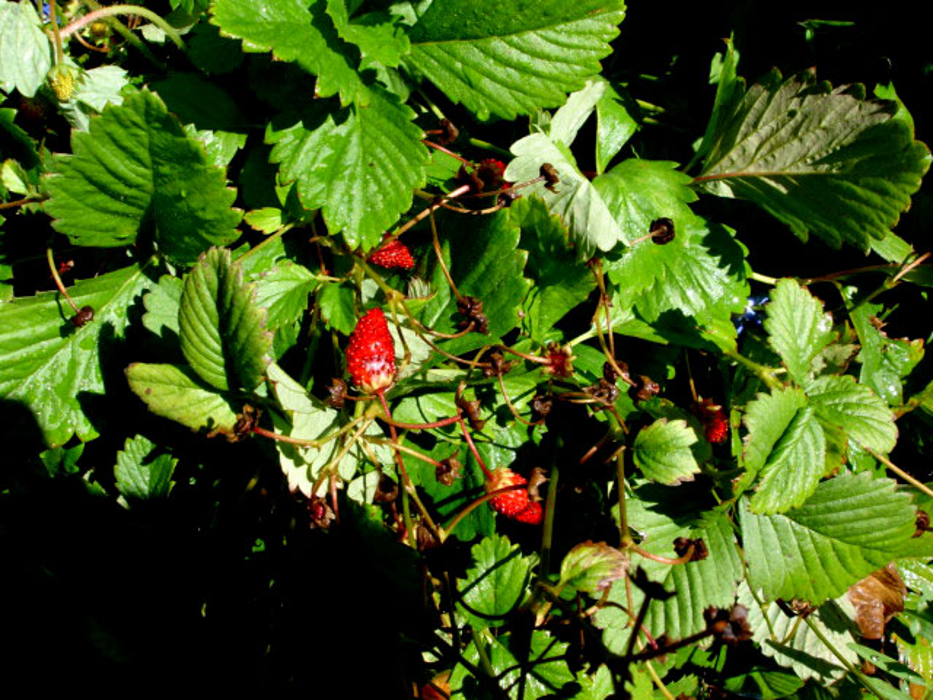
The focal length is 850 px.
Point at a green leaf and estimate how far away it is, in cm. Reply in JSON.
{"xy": [815, 159], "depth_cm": 18.1}
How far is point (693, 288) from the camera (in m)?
0.18
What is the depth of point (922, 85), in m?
0.19
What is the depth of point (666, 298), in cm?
18.4
